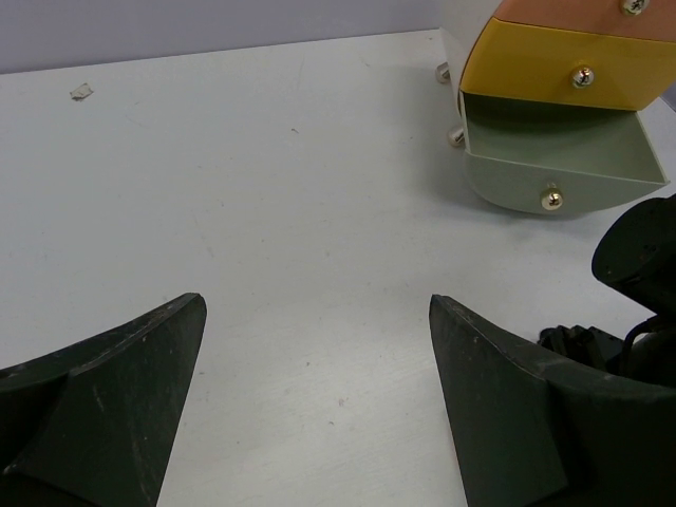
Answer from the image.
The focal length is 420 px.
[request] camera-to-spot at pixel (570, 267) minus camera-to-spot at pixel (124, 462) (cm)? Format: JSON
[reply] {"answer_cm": 37}
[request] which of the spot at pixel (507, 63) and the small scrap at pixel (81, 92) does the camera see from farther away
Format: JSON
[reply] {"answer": "small scrap at pixel (81, 92)"}
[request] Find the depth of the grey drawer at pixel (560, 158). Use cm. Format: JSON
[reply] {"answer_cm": 52}
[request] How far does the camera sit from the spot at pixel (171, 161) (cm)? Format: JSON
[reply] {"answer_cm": 47}
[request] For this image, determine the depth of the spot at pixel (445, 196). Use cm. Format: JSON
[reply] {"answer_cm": 50}
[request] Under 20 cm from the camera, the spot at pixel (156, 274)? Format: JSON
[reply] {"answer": false}
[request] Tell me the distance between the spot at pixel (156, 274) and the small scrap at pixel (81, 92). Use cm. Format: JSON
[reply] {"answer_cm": 28}
